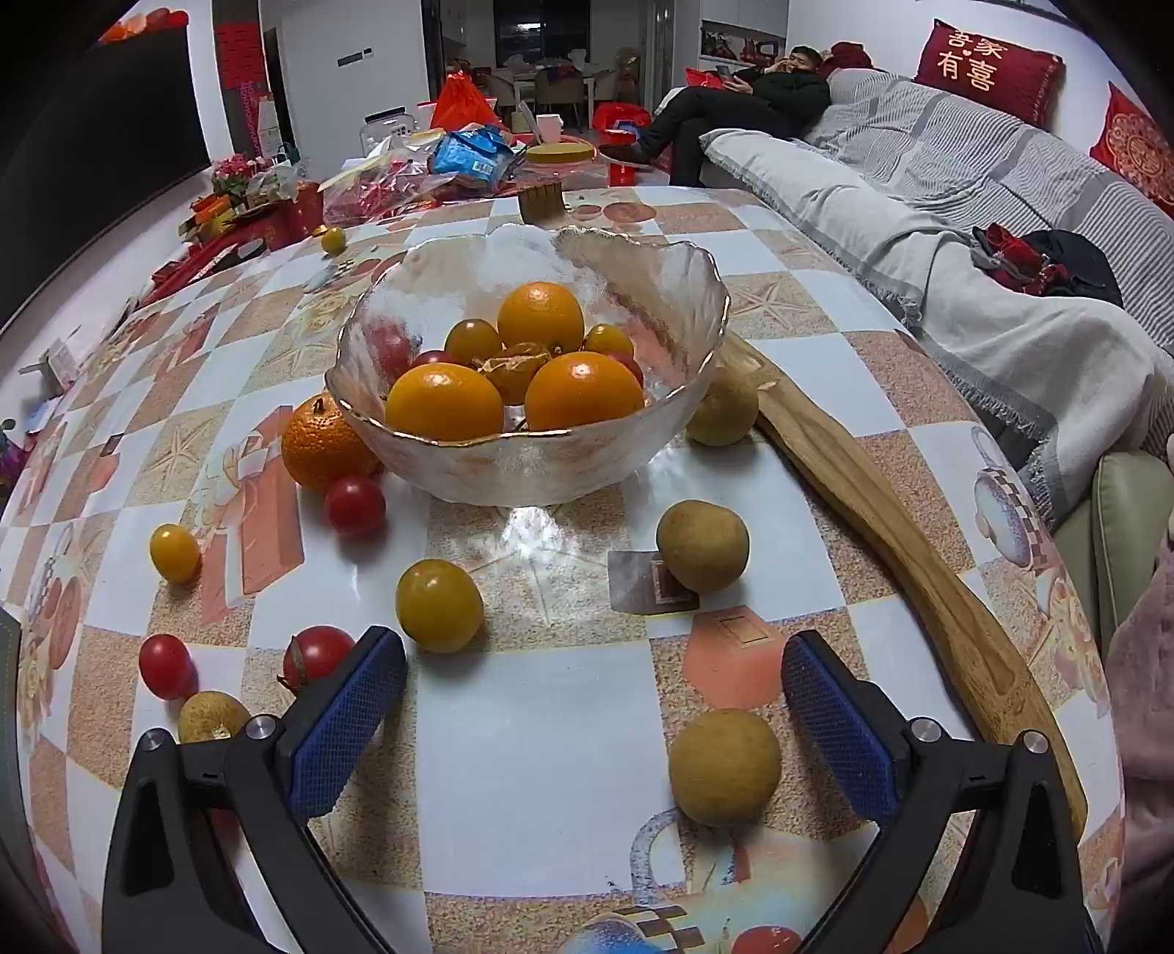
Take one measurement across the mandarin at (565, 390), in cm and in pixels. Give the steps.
Actual size ≈ 3.3 cm
Endpoints: (525, 398), (635, 378)
Apparent size = √((635 - 525)² + (398 - 378)²) = 112 px
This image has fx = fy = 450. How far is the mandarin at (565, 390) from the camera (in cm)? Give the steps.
Depth = focal length × actual size / apparent size = 450 × 3.3 / 112 = 13.3 cm
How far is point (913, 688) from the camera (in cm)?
10.1
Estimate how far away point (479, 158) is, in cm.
62.5
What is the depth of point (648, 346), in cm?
17.7
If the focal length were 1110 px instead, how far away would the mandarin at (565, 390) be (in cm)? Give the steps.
Depth = focal length × actual size / apparent size = 1110 × 3.3 / 112 = 32.7 cm
